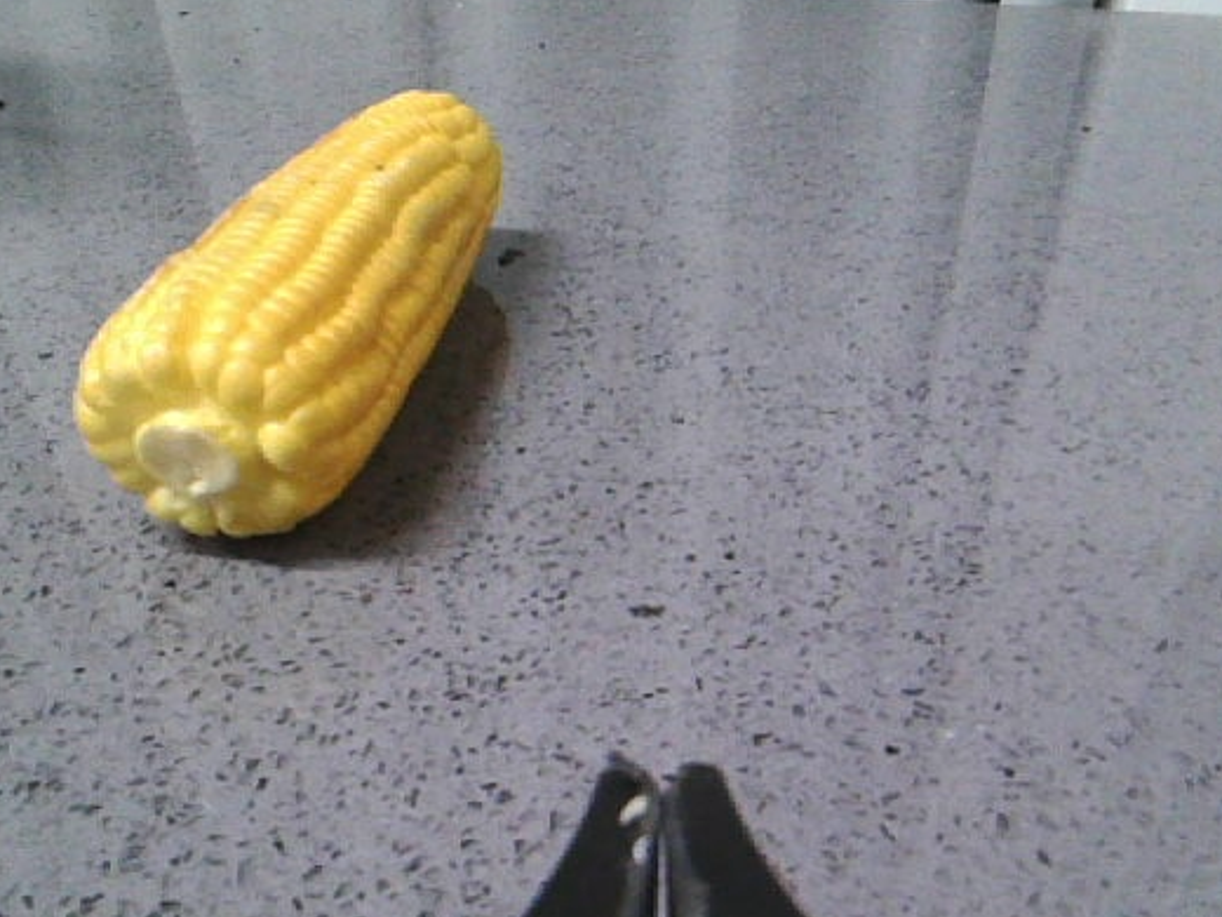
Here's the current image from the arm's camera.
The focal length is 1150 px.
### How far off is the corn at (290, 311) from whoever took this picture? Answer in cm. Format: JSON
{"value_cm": 19.9}

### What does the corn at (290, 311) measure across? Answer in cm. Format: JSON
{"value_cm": 5.0}

